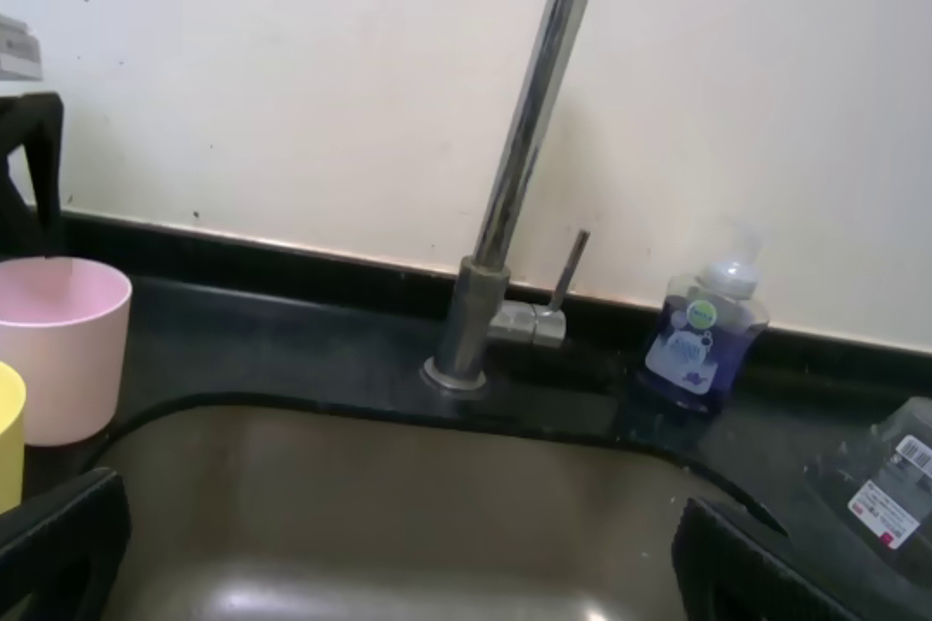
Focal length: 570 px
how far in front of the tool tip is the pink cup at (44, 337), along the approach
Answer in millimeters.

~147 mm

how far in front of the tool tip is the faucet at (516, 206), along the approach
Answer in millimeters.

~288 mm

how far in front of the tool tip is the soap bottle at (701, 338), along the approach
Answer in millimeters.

~305 mm

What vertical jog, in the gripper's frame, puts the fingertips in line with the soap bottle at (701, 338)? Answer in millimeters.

Down by 148 mm

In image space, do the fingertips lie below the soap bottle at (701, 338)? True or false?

True

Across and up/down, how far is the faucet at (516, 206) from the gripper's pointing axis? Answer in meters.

Right by 0.070 m, down by 0.038 m

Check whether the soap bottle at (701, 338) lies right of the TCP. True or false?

True

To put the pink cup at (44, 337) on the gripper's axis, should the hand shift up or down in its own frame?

Down

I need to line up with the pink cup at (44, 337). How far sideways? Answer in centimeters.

Left by 16.7 cm

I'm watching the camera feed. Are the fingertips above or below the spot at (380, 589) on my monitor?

Above

